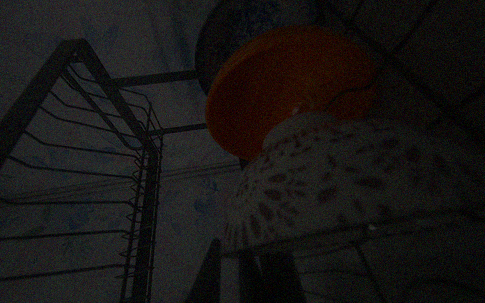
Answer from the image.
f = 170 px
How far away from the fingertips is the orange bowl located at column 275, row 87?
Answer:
roughly 111 millimeters
